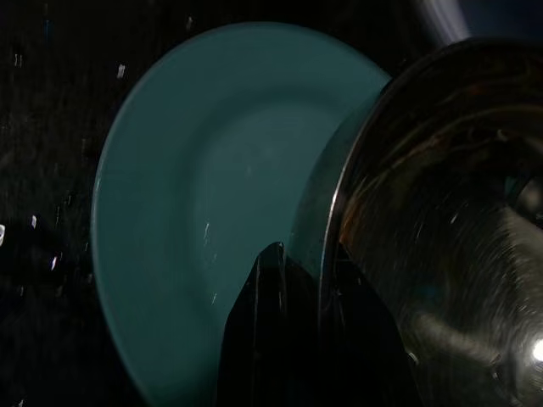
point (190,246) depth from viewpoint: 6.7 in
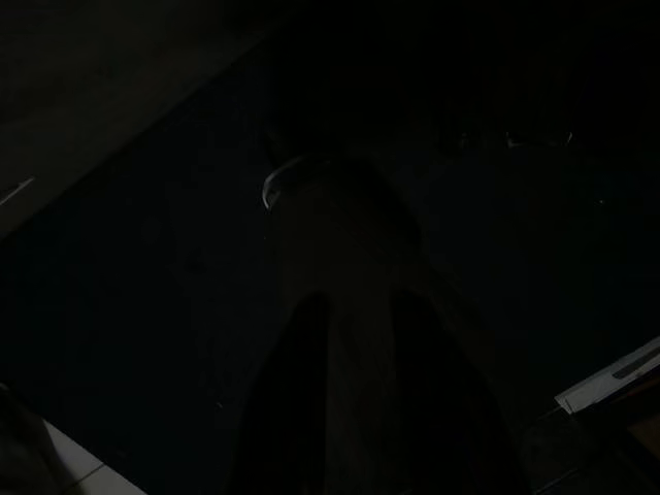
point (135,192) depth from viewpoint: 22.4 in
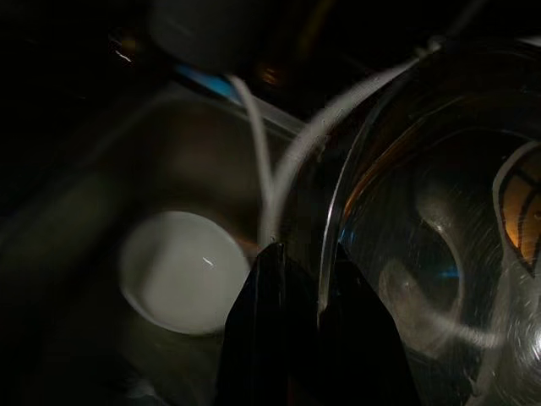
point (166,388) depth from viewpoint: 14.8 in
